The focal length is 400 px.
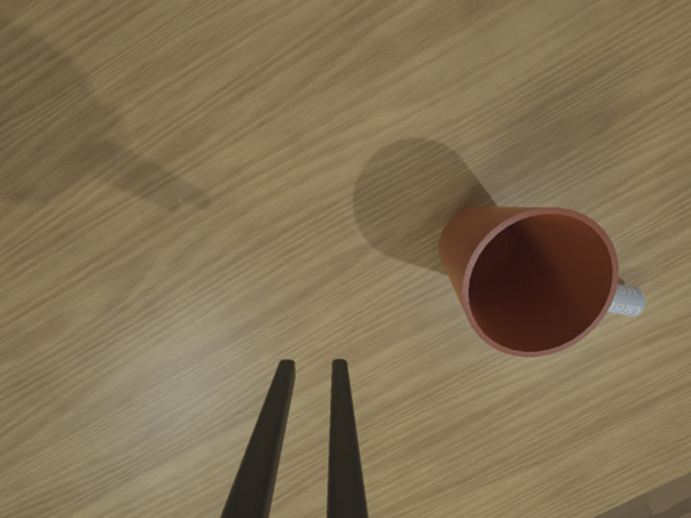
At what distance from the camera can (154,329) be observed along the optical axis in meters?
0.29

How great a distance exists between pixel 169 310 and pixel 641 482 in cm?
41.3

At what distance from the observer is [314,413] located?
31.1cm

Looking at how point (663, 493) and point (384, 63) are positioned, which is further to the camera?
point (663, 493)

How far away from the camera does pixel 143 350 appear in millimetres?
291

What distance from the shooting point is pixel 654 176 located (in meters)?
0.27

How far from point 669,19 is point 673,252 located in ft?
0.50

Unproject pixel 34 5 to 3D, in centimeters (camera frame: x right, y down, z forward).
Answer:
(-18.0, -14.7, 23.1)

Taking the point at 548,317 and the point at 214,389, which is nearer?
the point at 548,317

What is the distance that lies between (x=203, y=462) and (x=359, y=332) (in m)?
0.17

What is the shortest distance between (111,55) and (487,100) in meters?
0.23

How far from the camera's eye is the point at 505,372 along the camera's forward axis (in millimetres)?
308

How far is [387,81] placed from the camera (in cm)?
24.9

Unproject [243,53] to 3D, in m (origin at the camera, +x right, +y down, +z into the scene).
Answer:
(-0.062, -0.125, 0.242)

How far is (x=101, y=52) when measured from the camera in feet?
0.78

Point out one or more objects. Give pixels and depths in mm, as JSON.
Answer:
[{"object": "cup", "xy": [530, 275], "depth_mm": 254}]

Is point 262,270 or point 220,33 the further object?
point 262,270

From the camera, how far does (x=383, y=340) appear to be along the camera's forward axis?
296mm
